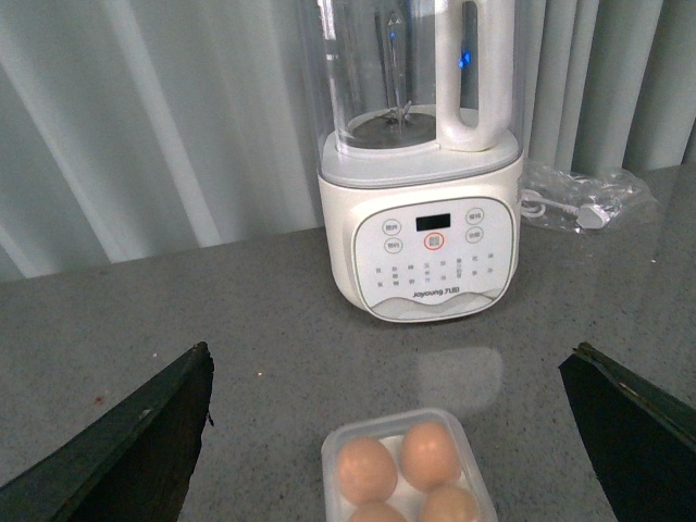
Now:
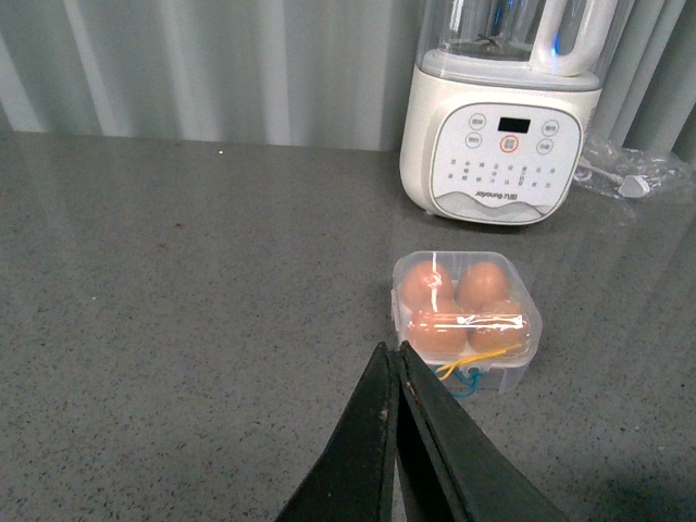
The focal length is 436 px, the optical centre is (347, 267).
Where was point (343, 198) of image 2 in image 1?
[279, 311]
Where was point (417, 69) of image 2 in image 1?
[318, 173]
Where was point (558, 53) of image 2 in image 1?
[466, 126]
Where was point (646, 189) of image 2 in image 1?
[605, 219]
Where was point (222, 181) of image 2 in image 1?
[149, 316]
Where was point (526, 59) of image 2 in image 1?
[433, 137]
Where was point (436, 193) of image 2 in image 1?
[370, 303]
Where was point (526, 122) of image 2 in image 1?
[446, 216]
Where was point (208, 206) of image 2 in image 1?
[132, 360]
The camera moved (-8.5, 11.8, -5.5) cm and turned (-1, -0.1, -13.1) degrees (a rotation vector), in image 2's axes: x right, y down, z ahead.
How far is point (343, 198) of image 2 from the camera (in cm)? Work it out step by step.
In image 1: (279, 311)
Lens distortion: small
Without the rotation = (279, 311) rotated by (1, 0.1, 13.1) degrees = (273, 287)
Shift in y = 287 − 198 = 89 px
Pixels from centre = 287 − 267 = 20 px
Depth = (focal length × move down − pixels from centre × move ahead) ÷ shift = (436 × 11.8 − 20 × (-5.5)) ÷ 89 = (5144.8 − (-110)) ÷ 89 = 5254.8 ÷ 89 = 59.0 cm
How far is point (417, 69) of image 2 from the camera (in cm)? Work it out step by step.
In image 1: (318, 173)
Lens distortion: small
Without the rotation = (318, 173) rotated by (1, 0.1, 13.1) degrees = (342, 161)
Shift in y = 161 − 69 = 92 px
Pixels from centre = 161 − 267 = -106 px
Depth = (focal length × move down − pixels from centre × move ahead) ÷ shift = (436 × 11.8 − (-106) × (-5.5)) ÷ 92 = (5144.8 − 583) ÷ 92 = 4561.8 ÷ 92 = 49.6 cm
